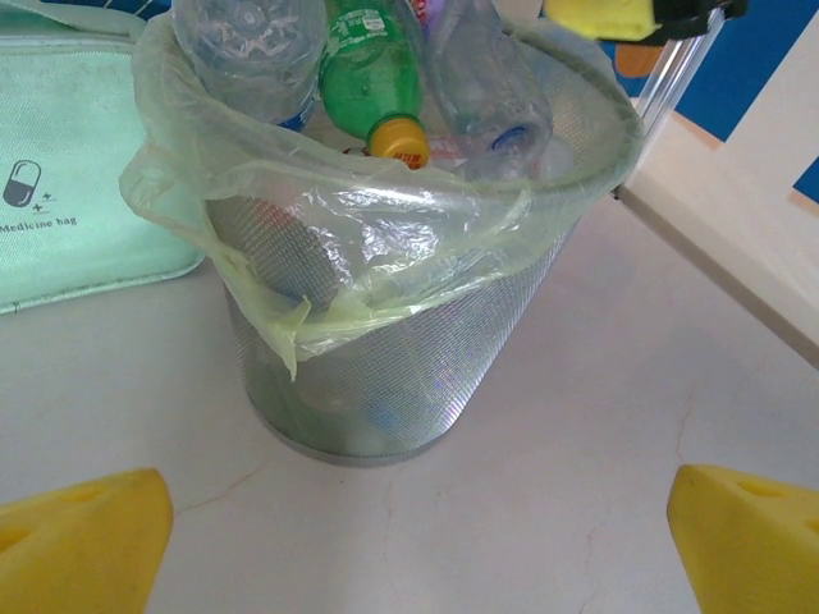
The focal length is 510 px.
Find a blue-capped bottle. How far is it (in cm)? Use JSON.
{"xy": [254, 50], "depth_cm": 25.2}
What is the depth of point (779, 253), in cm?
68.1
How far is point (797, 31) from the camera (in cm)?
61.1
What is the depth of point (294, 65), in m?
0.263
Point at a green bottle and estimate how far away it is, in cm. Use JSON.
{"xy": [367, 77], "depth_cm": 27.0}
